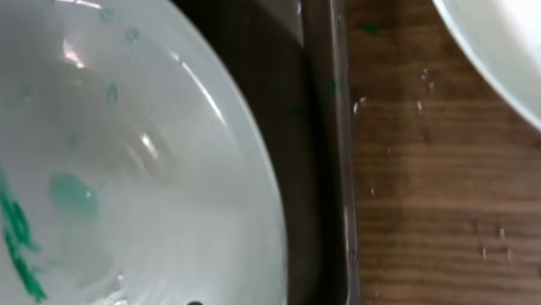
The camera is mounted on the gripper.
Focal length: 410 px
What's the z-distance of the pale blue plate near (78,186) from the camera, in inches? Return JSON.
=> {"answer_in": 5.6}
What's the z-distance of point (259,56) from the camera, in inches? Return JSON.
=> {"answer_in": 4.8}
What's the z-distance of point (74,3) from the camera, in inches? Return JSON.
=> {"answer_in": 4.9}
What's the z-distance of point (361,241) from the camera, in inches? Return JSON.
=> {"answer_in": 5.1}
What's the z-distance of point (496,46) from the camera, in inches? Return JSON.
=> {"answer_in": 3.9}
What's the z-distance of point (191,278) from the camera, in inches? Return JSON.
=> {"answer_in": 5.4}
